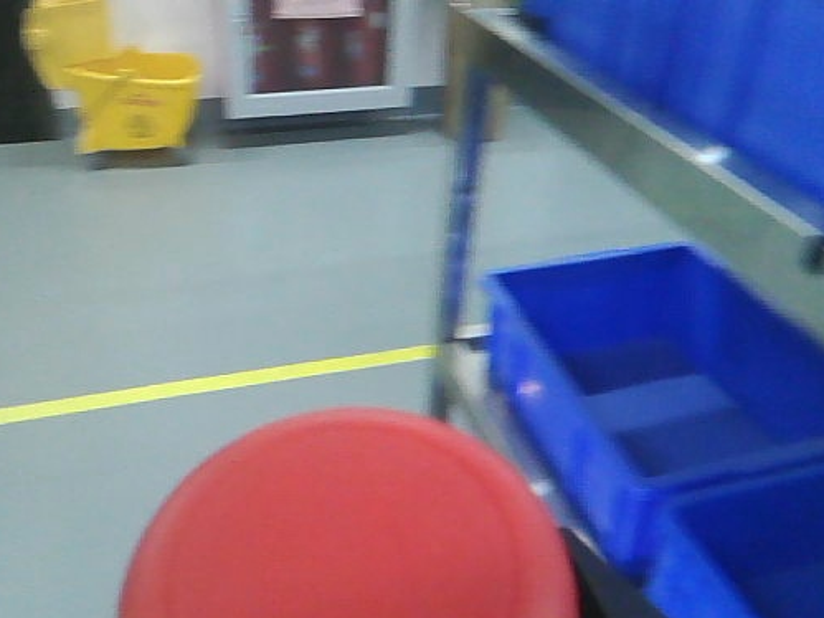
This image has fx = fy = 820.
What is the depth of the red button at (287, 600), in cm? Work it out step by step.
Real size ≈ 4.4 cm
Endpoints: (121, 600), (575, 600)
Size in the image = 575 − 121 = 454 px
Distance from the camera = focal length × real size ÷ size in the image = 820 × 4.4 ÷ 454 = 7.9 cm
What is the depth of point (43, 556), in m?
1.48
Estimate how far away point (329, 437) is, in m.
0.10
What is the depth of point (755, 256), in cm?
55.5
